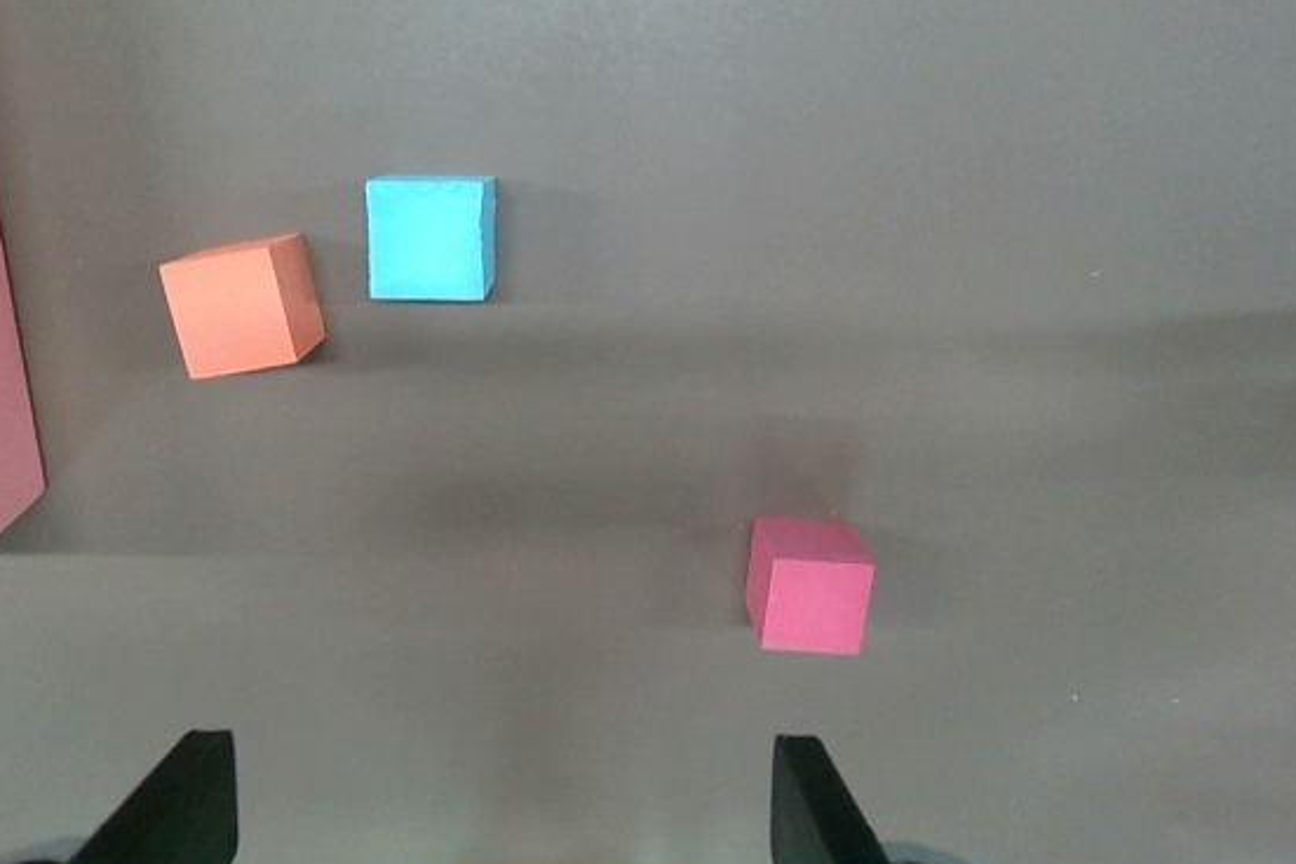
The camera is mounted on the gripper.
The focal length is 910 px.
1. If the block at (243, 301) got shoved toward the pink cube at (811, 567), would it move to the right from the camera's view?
Yes
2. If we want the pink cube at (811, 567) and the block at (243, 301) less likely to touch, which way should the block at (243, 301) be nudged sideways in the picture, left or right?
Left
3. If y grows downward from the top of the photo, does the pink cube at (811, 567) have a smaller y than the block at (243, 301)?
No
